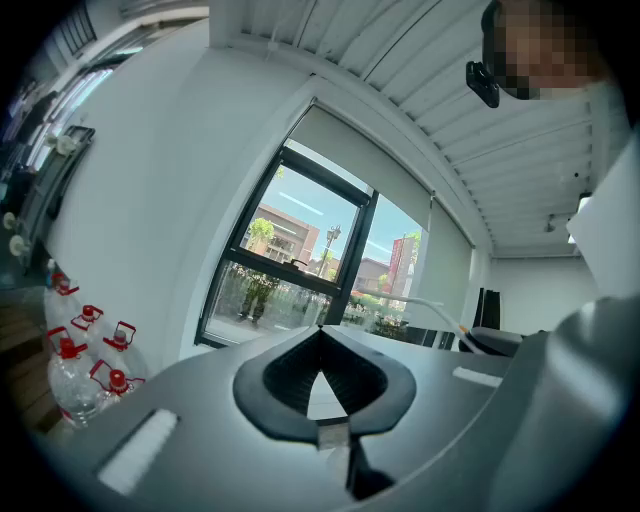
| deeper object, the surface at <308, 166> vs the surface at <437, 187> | The surface at <437, 187>. |
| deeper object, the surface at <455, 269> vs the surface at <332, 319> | The surface at <455, 269>. |
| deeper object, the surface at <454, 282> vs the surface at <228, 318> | The surface at <454, 282>. |
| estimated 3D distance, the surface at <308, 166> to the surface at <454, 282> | 236.7 centimeters. |
